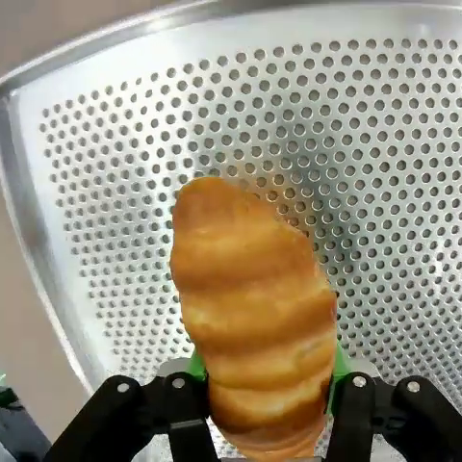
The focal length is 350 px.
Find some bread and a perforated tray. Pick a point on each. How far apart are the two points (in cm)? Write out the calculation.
Bread: at (258, 298), depth: about 9.9 cm
Perforated tray: at (390, 125), depth: about 14.5 cm
Offset across the image: about 8.9 cm
Depth offset = 14.5 - 9.9 = 4.6 cm
Total distance = sqrt(offset across the image^2 + depth offset^2) = sqrt(8.9^2 + 4.6^2) = 10.0 cm
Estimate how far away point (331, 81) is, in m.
0.138
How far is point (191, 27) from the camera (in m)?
0.131
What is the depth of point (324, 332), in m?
0.107
